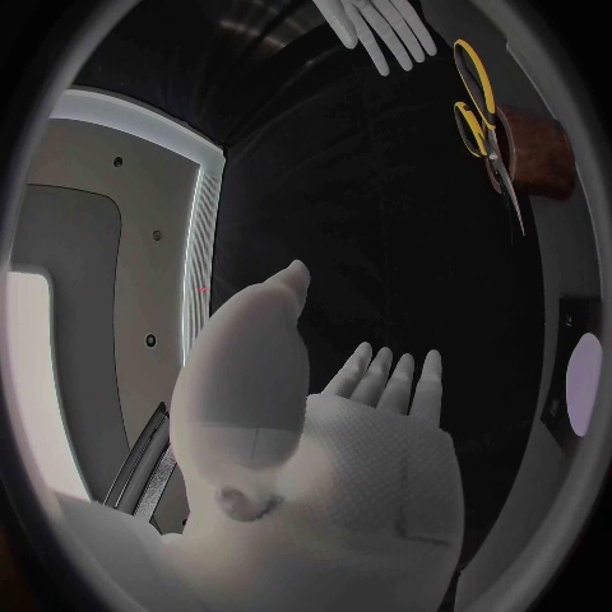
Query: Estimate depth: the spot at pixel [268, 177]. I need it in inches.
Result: 36.0 inches
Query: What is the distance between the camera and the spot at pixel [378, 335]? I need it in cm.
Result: 56.2 centimeters
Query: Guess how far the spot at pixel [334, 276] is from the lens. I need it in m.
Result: 0.662 meters
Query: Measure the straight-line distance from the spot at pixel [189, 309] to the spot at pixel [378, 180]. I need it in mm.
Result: 1363 millimeters
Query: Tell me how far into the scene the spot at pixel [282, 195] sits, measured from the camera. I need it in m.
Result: 0.839 meters
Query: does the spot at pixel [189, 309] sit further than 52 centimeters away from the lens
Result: Yes
